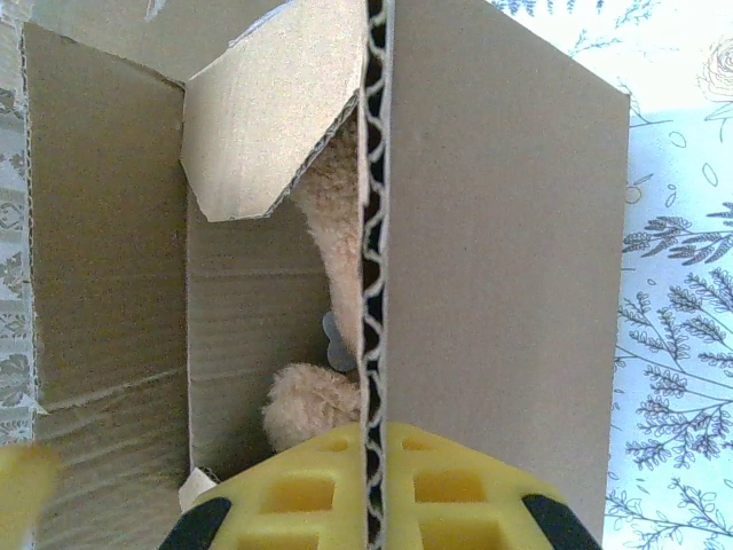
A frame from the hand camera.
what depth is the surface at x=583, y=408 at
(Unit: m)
0.18

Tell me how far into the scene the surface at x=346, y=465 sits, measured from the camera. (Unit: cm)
7

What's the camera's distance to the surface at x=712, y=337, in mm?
213

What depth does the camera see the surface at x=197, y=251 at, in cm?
21

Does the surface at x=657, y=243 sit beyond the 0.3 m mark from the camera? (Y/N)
N.

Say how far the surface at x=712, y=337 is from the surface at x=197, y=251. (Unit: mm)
251

